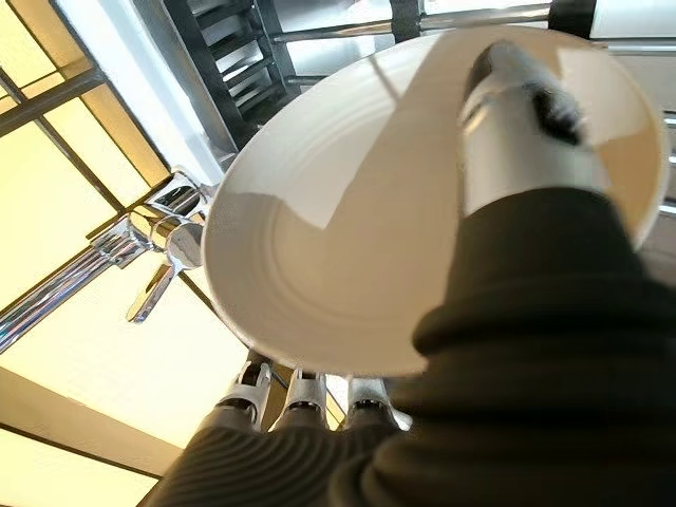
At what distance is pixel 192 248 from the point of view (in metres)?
0.27

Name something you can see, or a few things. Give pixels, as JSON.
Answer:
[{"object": "white plate", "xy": [338, 254]}]
